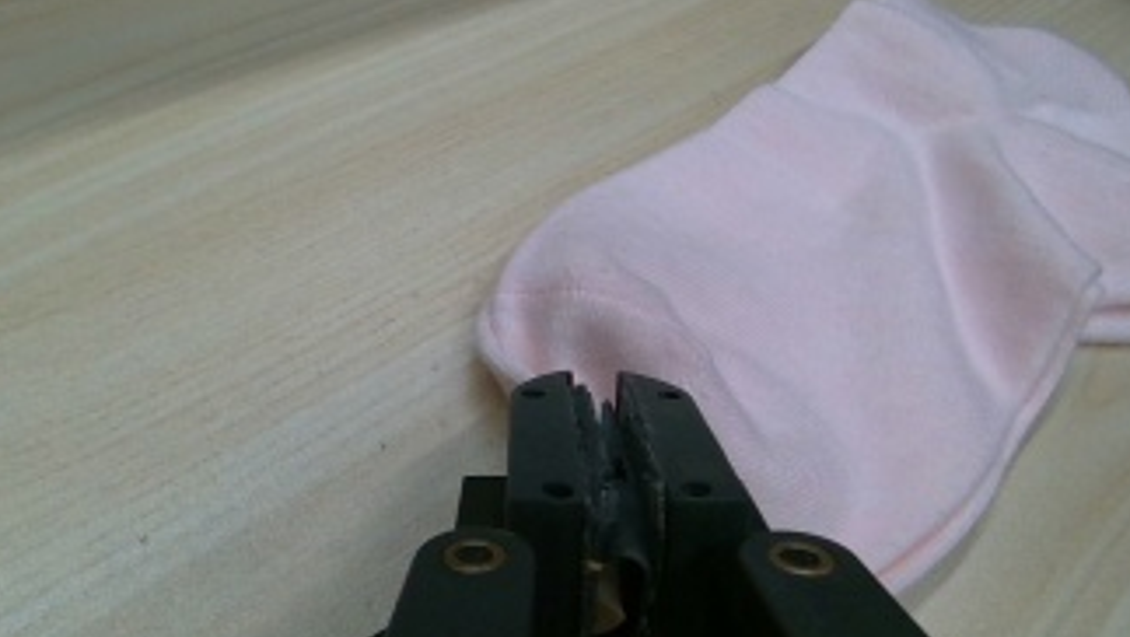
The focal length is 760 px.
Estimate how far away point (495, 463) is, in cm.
11.6
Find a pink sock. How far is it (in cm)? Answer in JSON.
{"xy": [855, 267], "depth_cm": 14.6}
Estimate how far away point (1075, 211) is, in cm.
15.6
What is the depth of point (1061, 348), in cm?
14.3
